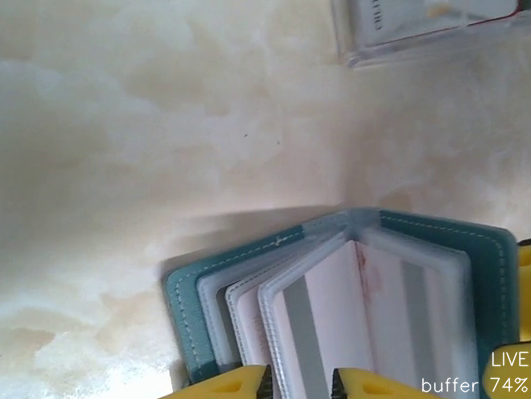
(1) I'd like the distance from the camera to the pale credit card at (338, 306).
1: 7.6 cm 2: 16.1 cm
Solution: 2: 16.1 cm
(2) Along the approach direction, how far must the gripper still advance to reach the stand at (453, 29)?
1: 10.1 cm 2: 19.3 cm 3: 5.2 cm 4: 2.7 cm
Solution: 1: 10.1 cm
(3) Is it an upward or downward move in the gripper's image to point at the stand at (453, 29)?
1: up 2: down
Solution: 1: up
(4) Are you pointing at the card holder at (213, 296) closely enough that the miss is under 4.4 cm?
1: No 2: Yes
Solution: 2: Yes
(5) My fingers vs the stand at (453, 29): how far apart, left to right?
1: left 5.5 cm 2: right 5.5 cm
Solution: 2: right 5.5 cm
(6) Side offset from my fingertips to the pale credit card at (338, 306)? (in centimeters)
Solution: Right 1.4 cm.
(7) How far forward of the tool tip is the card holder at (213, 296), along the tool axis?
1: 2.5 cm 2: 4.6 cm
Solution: 2: 4.6 cm
